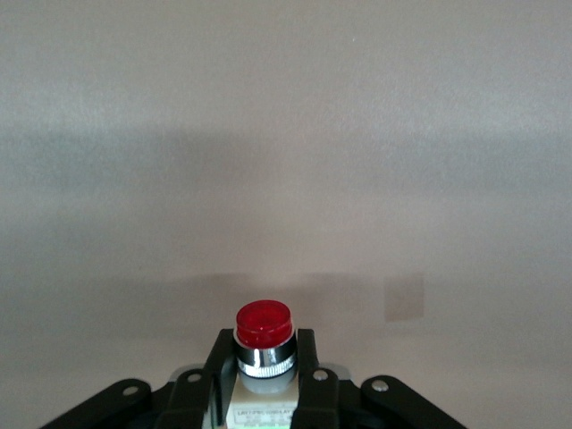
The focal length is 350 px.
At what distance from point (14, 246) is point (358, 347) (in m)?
0.204

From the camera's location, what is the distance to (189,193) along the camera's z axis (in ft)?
0.610

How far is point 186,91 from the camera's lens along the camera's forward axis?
175 mm

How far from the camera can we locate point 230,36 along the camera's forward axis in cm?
17.1

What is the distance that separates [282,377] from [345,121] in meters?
0.128

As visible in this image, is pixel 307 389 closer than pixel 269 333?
Yes

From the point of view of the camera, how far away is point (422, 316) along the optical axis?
8.18 inches

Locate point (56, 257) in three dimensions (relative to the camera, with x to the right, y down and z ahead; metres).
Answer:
(-0.129, 0.022, 0.191)

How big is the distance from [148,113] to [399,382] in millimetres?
165

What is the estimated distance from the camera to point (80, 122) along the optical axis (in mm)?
176

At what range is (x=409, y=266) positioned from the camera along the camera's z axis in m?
0.201

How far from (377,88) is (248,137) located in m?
0.072

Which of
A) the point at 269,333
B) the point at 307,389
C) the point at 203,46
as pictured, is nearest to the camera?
the point at 307,389

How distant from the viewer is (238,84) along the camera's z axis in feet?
0.577

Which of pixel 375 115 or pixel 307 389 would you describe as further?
pixel 375 115

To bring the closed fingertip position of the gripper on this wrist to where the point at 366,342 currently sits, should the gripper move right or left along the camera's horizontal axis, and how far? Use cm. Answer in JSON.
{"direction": "right", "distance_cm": 5.8}

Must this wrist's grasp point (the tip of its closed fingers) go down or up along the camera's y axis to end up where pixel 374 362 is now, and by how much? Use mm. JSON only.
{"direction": "down", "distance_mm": 27}

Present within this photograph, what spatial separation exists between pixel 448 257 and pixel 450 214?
26 millimetres

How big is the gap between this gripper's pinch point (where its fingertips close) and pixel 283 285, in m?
0.042

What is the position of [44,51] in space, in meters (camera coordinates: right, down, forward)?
(-0.120, -0.082, 0.169)

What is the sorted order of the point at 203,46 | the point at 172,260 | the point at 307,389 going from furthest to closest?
the point at 172,260 → the point at 203,46 → the point at 307,389

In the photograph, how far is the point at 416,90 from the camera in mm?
180

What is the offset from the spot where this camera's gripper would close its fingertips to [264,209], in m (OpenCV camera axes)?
(-0.003, -0.067, 0.025)

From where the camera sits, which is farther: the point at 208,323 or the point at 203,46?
the point at 208,323

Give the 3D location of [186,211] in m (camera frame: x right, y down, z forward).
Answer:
(-0.056, -0.004, 0.188)

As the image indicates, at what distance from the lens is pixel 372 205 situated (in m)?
0.192

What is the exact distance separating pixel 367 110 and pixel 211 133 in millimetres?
83
